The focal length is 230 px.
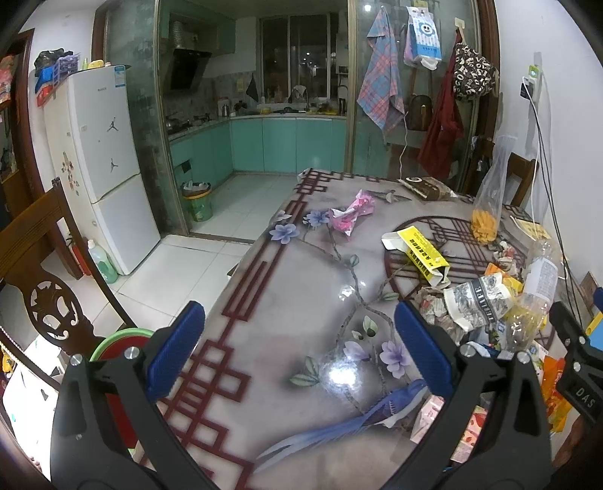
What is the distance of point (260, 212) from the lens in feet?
6.688

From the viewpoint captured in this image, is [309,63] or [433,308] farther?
[309,63]

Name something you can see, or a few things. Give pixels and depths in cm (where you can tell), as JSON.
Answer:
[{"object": "white fridge", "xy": [106, 166], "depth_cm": 102.6}, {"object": "patterned dining table", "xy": [286, 302], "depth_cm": 31.9}, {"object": "pink wrapper", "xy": [352, 215], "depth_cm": 46.2}, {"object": "yellow carton", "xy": [418, 253], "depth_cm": 33.6}, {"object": "green bin", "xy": [197, 202], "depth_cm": 182.3}, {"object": "carved wooden chair", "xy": [42, 264]}]

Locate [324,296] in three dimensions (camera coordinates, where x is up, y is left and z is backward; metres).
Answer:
(-0.087, -0.036, -0.327)

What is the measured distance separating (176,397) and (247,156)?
285.6cm

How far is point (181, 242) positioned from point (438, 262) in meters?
1.793

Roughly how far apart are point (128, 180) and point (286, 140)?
1.798 metres

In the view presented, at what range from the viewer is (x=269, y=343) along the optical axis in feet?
0.865

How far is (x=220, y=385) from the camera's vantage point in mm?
212

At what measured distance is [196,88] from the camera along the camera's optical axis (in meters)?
2.272

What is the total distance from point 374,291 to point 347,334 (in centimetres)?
8.8

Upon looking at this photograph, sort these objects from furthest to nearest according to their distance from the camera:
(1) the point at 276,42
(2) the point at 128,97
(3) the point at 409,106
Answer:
(1) the point at 276,42, (2) the point at 128,97, (3) the point at 409,106

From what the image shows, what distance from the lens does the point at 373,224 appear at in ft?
1.596

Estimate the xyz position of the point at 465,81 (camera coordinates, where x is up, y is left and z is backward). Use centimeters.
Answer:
(65.8, -70.2, -62.2)

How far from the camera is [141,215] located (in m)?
1.442

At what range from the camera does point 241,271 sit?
1.217 feet

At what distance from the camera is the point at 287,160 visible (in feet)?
8.757

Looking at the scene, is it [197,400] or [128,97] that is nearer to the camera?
[197,400]
